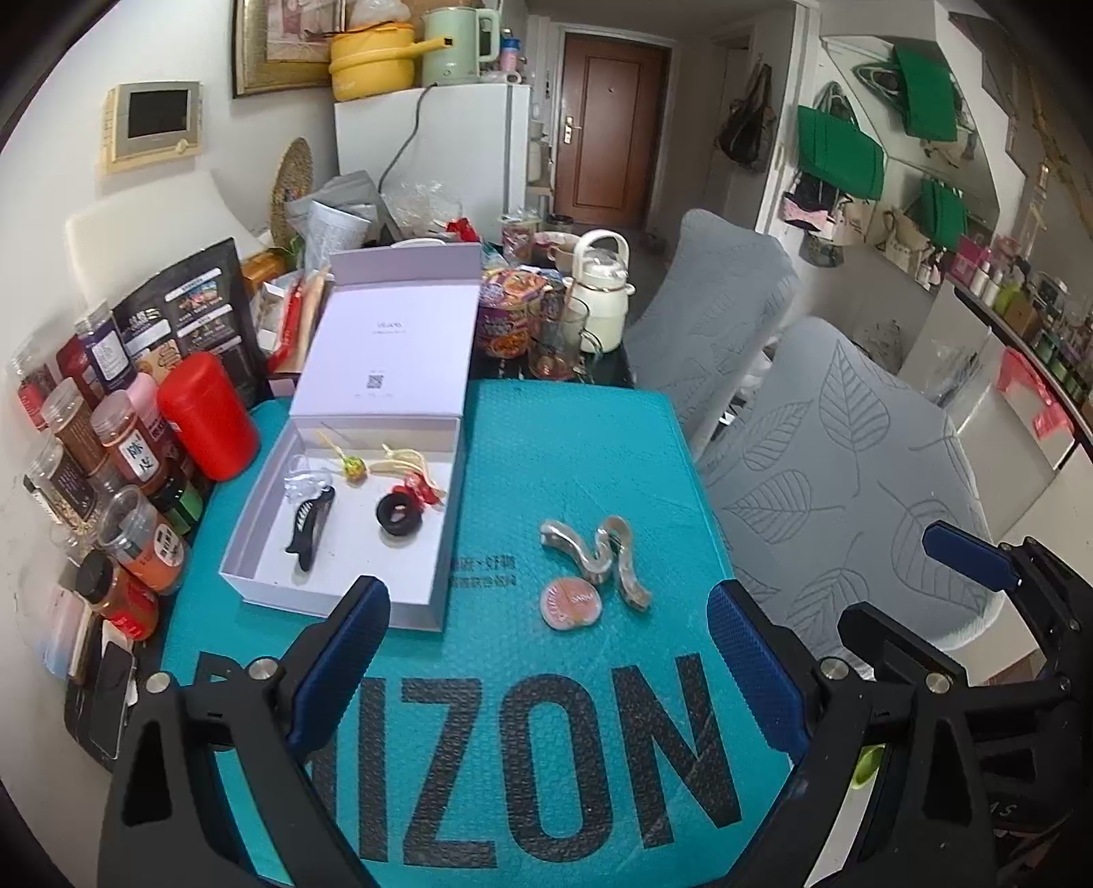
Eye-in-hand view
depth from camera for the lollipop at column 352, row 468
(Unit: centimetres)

approximately 44.0 centimetres

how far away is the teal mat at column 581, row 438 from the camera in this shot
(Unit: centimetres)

approximately 51.5 centimetres

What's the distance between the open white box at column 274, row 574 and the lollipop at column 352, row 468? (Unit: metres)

approximately 0.151 metres

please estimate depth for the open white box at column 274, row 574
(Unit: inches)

approximately 14.3 inches

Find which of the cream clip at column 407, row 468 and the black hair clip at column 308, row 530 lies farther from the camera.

the cream clip

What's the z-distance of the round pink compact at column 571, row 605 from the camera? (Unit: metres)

approximately 0.366 metres

